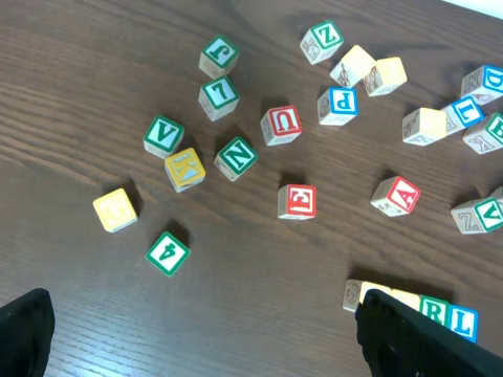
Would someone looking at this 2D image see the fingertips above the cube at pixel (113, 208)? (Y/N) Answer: N
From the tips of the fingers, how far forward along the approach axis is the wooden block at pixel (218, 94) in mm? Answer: about 276 mm
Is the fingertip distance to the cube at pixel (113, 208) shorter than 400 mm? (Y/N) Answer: Y
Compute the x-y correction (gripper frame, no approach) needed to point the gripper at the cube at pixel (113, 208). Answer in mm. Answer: 81 mm to the left and 80 mm down
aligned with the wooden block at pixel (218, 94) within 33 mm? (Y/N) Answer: Y
